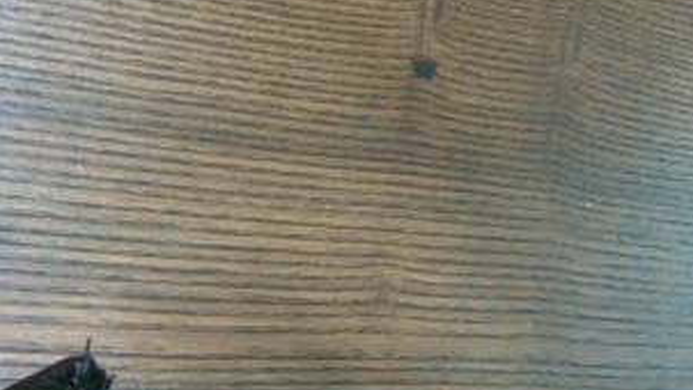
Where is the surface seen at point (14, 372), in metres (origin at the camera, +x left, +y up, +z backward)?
(0.064, -0.034, -0.161)

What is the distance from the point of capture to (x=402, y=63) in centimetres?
16.7

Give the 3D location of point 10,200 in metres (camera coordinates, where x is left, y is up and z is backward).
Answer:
(0.064, -0.001, -0.157)

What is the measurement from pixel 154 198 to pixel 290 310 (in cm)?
3.7

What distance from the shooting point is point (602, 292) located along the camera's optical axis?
18.3 centimetres

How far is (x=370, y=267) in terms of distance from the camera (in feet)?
0.562

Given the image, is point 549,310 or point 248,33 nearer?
point 248,33

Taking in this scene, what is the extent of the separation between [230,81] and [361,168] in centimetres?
3.4

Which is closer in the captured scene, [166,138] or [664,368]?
[166,138]

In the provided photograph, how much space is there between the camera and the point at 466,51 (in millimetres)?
169

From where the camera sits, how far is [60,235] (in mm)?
159

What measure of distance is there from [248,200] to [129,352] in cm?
3.9

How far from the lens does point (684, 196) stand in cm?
18.4

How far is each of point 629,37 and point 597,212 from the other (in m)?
0.045

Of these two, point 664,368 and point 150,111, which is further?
point 664,368

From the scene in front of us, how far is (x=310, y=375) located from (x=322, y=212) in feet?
0.120

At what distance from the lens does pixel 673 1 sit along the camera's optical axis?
0.176 meters

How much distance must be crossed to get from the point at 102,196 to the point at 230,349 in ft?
0.137

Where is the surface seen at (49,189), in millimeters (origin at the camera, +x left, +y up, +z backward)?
(57, 2, -158)

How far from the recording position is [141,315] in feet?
0.538

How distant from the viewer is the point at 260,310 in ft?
0.552
